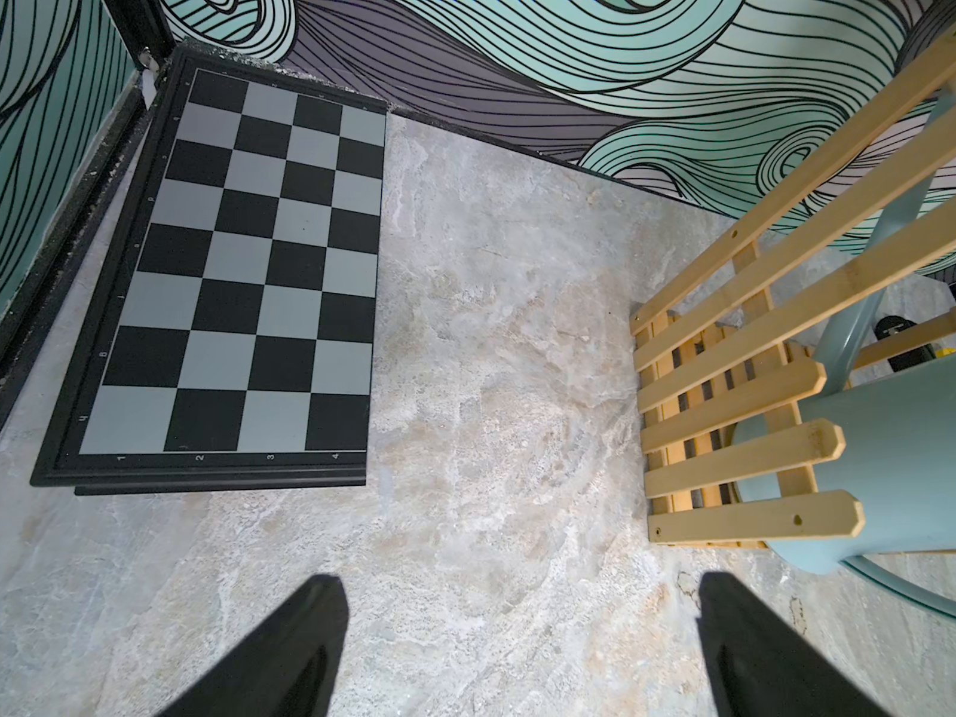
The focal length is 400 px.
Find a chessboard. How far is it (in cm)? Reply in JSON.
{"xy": [215, 394], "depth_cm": 24.3}
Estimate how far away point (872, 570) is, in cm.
30.7
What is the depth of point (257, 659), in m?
0.07
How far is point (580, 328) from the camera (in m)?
0.40
